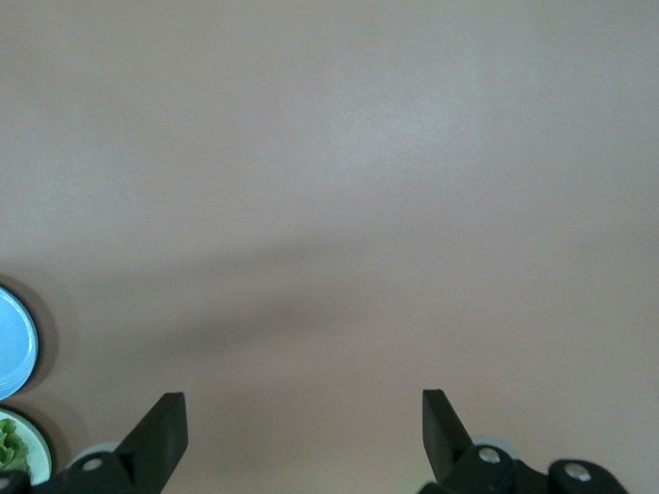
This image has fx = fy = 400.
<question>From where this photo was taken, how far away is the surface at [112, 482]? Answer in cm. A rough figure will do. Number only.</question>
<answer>10</answer>
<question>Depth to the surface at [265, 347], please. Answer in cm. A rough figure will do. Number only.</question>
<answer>61</answer>
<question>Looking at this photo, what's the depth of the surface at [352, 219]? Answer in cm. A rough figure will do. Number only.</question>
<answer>57</answer>
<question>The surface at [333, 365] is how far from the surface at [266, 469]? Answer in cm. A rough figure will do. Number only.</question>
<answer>21</answer>
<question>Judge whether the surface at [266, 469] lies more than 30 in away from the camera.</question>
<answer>Nope.</answer>
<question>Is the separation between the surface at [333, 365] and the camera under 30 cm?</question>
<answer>Nope.</answer>
